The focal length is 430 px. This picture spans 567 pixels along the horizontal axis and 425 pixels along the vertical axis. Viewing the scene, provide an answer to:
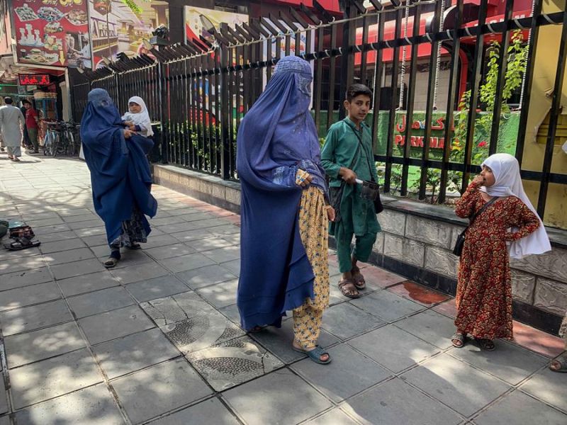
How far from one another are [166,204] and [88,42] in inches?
381

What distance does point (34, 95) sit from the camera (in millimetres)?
19234

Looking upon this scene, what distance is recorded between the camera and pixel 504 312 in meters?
2.74

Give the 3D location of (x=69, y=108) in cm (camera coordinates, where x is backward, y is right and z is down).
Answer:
(-1527, -760, -368)

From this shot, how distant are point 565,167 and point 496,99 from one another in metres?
0.72

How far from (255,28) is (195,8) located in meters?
10.7

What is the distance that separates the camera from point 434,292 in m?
3.72

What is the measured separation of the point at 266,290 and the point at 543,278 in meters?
1.94

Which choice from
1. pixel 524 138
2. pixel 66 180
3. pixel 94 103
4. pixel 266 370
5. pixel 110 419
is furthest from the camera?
pixel 66 180

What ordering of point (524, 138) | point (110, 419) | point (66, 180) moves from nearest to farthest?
point (110, 419) < point (524, 138) < point (66, 180)

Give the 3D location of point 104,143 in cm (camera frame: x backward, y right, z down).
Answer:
(-422, -176, -68)

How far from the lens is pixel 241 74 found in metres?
6.23

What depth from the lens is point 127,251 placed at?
4707 millimetres

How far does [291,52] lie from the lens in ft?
18.9

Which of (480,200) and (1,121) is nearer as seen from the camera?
(480,200)

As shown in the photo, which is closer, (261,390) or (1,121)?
(261,390)

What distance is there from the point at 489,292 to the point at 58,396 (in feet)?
8.41

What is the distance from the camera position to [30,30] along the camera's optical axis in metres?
12.5

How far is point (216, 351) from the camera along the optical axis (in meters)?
2.72

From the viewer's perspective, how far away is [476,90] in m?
3.51

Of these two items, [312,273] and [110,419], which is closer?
[110,419]

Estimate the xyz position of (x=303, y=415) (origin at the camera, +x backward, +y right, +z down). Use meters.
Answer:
(-2.15, 0.10, 1.02)

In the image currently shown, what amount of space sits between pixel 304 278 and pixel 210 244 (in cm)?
260
